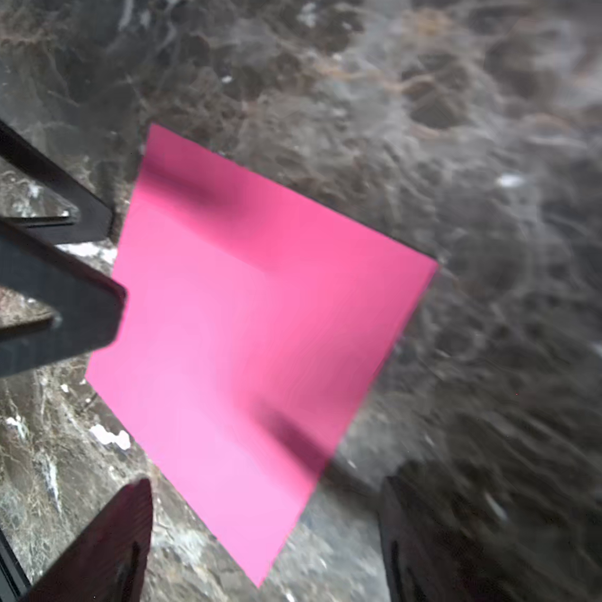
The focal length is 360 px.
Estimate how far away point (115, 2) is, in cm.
15.3
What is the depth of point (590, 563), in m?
0.076
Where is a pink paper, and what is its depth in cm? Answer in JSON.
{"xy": [274, 295], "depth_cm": 11.5}
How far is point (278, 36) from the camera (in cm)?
11.1
